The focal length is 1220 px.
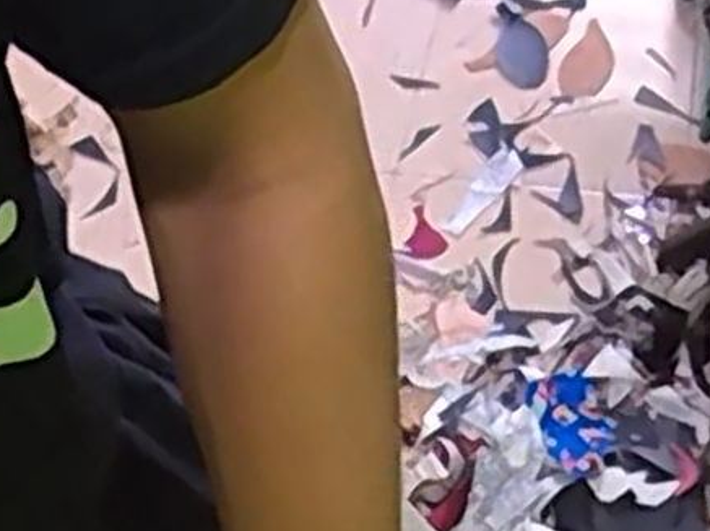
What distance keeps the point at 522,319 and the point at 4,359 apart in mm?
1324

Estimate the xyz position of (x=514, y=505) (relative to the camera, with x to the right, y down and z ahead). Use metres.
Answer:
(0.182, 0.274, 1.397)

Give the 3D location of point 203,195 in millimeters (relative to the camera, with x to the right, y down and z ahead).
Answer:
(-46, -22, 380)

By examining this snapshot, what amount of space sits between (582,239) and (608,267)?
6.4 cm

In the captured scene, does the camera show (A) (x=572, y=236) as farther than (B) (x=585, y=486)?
Yes

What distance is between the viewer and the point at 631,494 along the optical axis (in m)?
1.407

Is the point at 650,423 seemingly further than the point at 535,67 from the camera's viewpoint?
No

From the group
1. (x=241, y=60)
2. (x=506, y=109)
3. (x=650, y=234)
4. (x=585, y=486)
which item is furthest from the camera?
(x=506, y=109)

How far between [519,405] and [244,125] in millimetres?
1183

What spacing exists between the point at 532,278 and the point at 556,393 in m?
0.179

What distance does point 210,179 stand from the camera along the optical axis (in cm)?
37.7

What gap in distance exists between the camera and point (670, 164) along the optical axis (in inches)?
67.37

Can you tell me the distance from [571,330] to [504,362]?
95mm

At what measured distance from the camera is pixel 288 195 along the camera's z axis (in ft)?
1.226

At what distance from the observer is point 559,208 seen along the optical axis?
1685 millimetres

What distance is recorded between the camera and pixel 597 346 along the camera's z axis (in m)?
1.526

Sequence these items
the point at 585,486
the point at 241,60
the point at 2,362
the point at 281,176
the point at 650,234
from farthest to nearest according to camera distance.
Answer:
the point at 650,234
the point at 585,486
the point at 281,176
the point at 241,60
the point at 2,362

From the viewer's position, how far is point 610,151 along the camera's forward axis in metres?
1.723

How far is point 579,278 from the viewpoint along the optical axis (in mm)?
1603

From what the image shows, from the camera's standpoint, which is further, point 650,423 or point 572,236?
point 572,236

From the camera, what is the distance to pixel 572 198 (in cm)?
169.2

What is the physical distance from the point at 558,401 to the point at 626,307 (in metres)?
0.152

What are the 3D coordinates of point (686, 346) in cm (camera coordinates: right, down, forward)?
(40.9, 10.1, 149.0)
